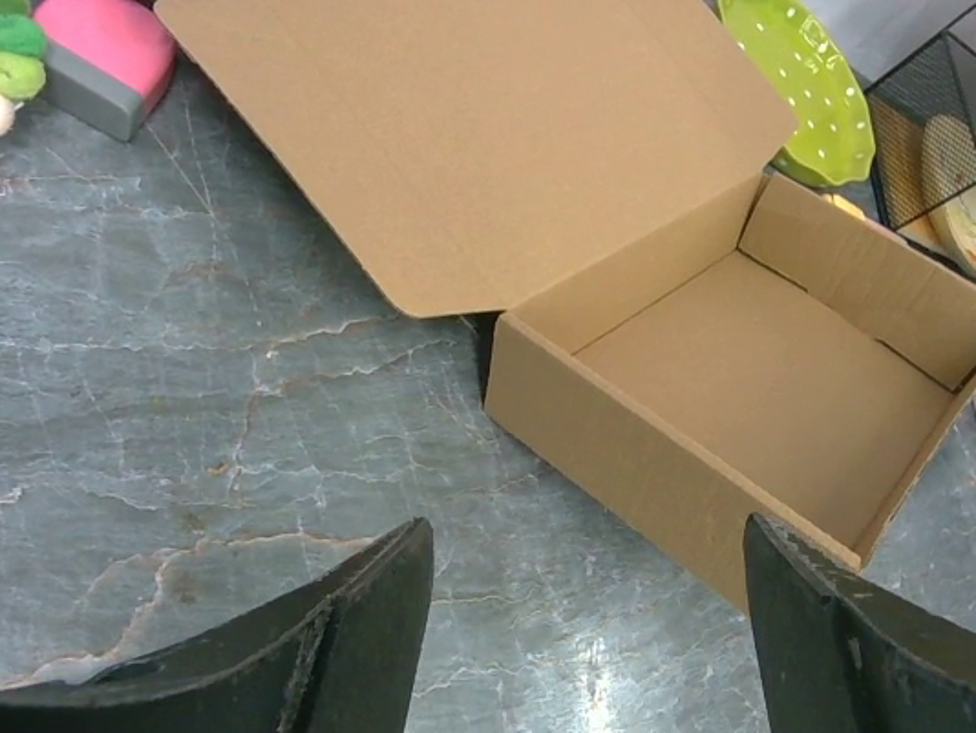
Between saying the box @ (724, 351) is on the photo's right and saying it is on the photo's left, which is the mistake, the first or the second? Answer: The second
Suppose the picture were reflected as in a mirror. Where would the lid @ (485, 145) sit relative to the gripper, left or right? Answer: Right
